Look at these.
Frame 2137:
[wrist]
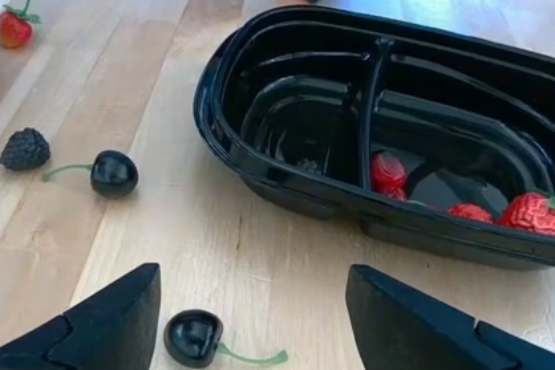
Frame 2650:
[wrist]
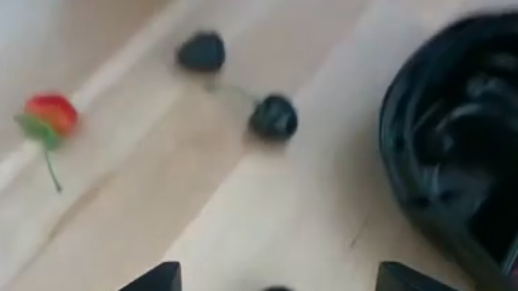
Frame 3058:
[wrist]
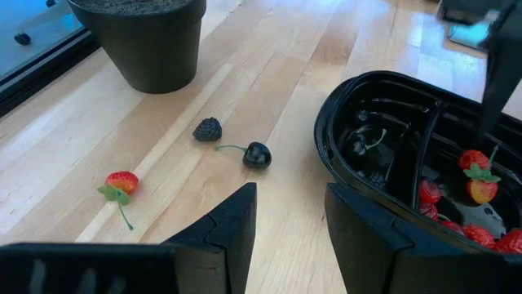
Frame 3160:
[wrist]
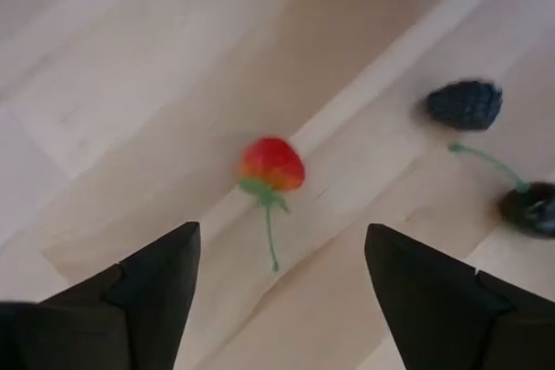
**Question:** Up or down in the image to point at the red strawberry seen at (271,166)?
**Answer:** Up.

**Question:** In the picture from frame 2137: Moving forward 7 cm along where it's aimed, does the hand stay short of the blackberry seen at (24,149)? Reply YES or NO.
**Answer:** YES.

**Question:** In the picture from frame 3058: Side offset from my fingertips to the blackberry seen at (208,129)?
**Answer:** 6.2 cm to the left.

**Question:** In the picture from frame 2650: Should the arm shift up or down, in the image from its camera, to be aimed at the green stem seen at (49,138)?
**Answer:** Up.

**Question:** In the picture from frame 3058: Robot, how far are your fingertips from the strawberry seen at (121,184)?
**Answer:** Approx. 15.6 cm.

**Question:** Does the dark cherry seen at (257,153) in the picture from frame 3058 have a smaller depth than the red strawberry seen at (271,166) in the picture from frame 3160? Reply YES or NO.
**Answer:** NO.

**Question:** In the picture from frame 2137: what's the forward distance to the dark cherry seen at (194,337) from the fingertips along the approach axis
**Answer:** Approx. 5.4 cm.

